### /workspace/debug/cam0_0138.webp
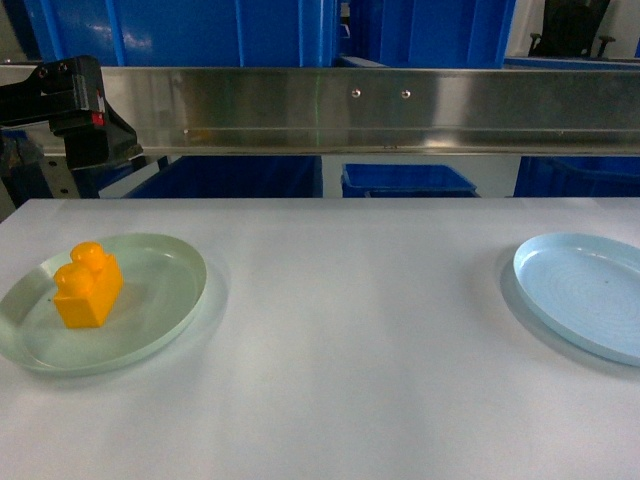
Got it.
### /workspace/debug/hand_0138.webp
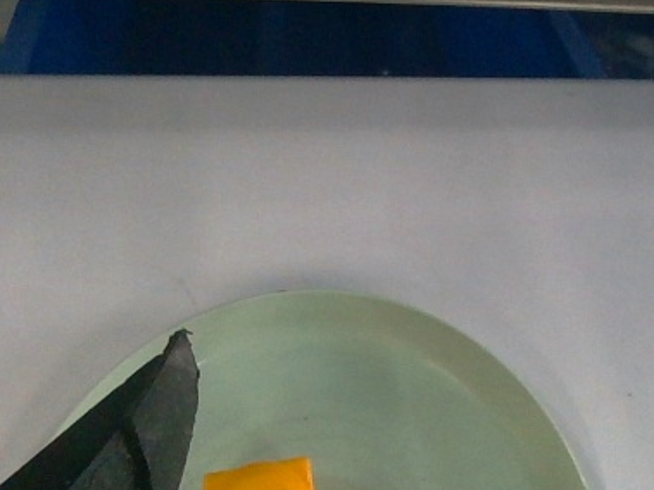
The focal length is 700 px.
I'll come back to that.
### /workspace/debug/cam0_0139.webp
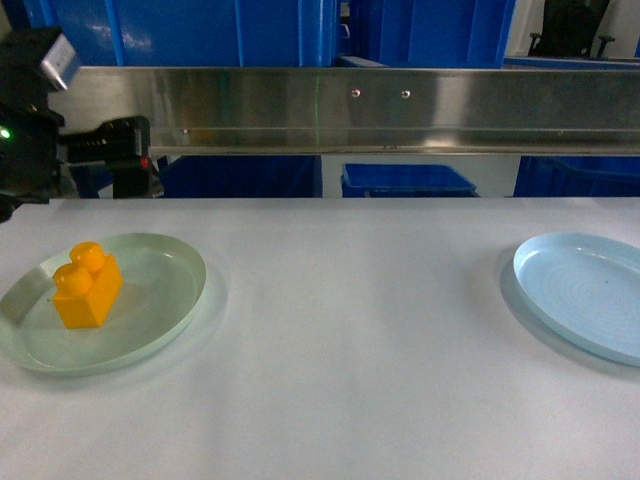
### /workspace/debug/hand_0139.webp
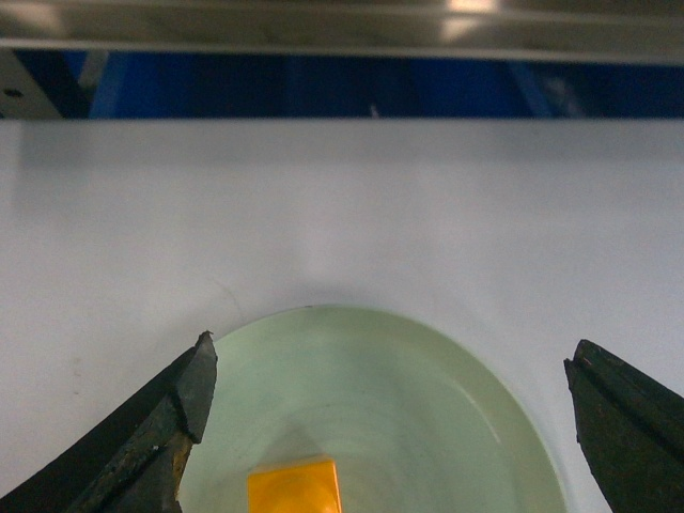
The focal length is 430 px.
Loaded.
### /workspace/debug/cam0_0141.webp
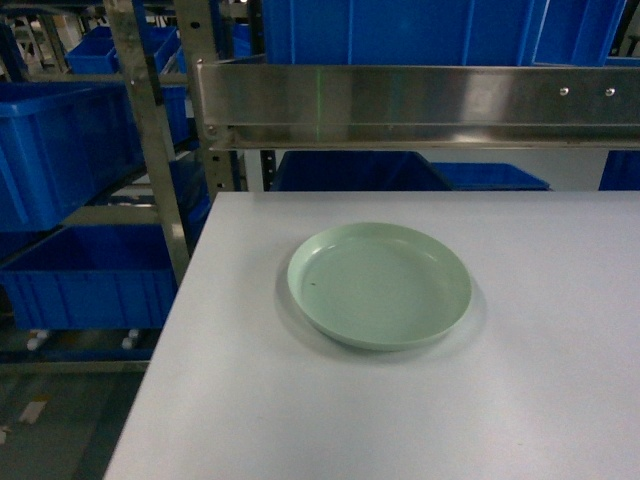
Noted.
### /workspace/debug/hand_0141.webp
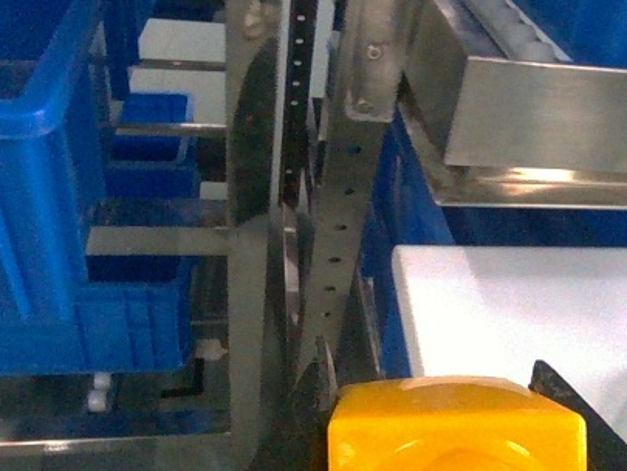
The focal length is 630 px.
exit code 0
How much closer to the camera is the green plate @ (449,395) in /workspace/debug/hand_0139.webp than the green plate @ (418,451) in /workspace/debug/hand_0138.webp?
0.048 m.
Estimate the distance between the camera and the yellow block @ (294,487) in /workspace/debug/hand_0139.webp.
About 0.134 m.
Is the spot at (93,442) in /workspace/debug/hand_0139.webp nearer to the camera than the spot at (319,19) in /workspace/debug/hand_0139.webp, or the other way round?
The spot at (93,442) in /workspace/debug/hand_0139.webp.
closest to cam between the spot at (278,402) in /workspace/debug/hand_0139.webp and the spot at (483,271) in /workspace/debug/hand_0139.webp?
The spot at (278,402) in /workspace/debug/hand_0139.webp.
